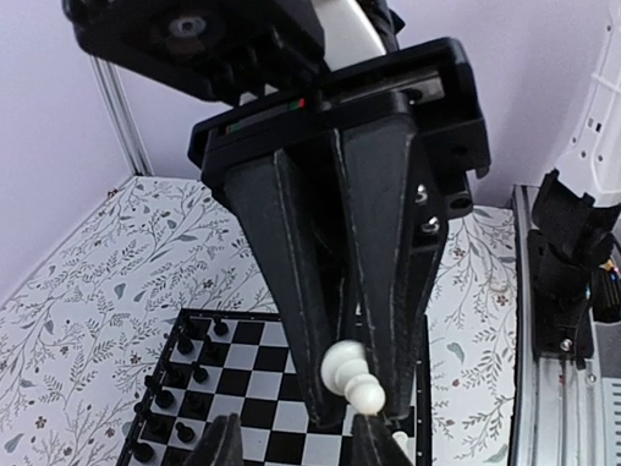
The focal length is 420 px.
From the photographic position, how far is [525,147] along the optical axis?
1.872ft

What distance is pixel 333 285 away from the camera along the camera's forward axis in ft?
0.404

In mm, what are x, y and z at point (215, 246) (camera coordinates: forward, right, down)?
(585, -135, 19)

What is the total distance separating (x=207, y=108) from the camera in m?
0.709

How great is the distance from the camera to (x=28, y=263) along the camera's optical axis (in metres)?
0.602

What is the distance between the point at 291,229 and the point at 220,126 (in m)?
0.050

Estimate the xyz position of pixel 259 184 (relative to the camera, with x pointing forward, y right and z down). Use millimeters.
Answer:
(121, -15, -14)

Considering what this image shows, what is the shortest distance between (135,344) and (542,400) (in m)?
0.452

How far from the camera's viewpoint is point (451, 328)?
0.427 m

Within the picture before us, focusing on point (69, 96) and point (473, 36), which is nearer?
point (473, 36)

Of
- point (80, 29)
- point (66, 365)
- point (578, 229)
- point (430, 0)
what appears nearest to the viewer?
point (80, 29)

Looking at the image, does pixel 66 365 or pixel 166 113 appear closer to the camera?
pixel 66 365

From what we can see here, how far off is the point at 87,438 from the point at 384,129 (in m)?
0.436

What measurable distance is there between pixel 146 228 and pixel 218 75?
61.2cm

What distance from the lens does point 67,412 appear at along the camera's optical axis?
38.7 cm

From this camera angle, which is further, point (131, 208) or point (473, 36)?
point (131, 208)

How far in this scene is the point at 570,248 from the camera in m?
0.344

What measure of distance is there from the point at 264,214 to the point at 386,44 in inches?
3.13

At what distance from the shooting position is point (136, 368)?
43.2cm

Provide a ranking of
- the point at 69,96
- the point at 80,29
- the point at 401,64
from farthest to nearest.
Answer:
1. the point at 69,96
2. the point at 401,64
3. the point at 80,29

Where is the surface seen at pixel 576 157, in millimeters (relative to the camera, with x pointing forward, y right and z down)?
(326, 244, -68)

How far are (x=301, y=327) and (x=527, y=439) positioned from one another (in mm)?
327

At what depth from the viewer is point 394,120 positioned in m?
0.109
